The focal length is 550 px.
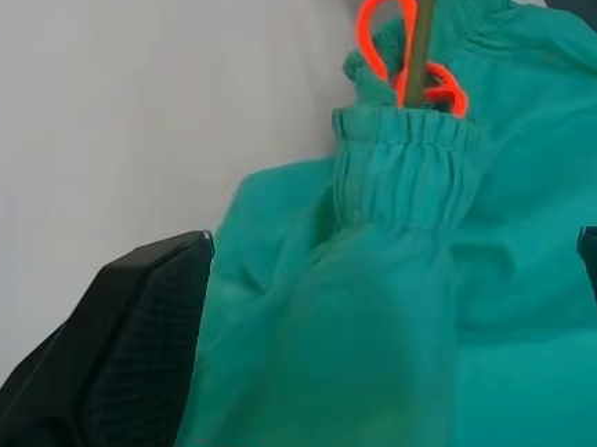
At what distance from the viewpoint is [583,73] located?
8.99 inches

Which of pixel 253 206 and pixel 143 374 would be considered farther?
pixel 253 206

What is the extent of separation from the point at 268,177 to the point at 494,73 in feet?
0.365

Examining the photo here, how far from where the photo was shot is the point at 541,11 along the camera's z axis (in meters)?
0.236

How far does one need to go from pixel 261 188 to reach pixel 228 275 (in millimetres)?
41

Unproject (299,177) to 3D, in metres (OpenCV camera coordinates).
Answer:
(0.000, -0.020, 0.228)

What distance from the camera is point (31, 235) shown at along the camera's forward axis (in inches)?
10.38

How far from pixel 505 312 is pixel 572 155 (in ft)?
0.286

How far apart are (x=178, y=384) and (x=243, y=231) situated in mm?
135

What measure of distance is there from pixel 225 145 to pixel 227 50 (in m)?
0.066

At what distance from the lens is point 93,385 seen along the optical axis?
0.209 ft

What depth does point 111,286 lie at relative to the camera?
77 mm

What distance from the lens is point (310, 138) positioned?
25.7 centimetres

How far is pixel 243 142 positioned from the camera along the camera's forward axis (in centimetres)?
26.3

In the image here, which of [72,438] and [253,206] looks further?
[253,206]

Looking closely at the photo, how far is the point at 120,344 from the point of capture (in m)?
0.069

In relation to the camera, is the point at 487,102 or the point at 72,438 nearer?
the point at 72,438

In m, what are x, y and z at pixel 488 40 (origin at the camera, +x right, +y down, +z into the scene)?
(0.087, -0.085, 0.239)

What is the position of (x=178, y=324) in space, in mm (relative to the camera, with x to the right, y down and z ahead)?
(-18, 16, 87)

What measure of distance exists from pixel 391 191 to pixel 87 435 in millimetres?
105

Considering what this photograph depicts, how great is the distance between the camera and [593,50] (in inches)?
8.87
